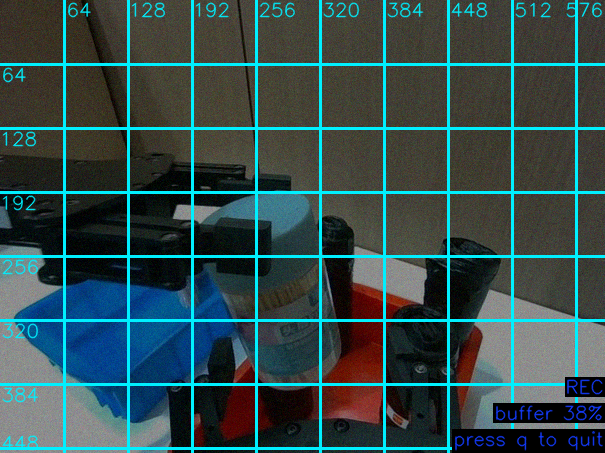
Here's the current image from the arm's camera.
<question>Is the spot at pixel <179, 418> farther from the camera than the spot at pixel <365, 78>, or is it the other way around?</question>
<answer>The spot at pixel <365, 78></answer>
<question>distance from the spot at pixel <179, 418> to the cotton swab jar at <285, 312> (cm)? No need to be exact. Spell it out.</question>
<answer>Five centimetres</answer>
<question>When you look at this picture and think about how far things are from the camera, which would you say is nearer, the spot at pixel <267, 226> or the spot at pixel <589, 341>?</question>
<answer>The spot at pixel <267, 226></answer>
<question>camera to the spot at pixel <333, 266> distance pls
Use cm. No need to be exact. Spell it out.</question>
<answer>Thirty-five centimetres</answer>
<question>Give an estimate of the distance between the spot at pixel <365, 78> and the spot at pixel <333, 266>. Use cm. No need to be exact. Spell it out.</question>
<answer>Twenty-six centimetres</answer>
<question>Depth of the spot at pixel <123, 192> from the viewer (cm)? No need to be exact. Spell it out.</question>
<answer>Fourteen centimetres</answer>
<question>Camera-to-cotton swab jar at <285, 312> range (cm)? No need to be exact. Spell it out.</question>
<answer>Fifteen centimetres</answer>
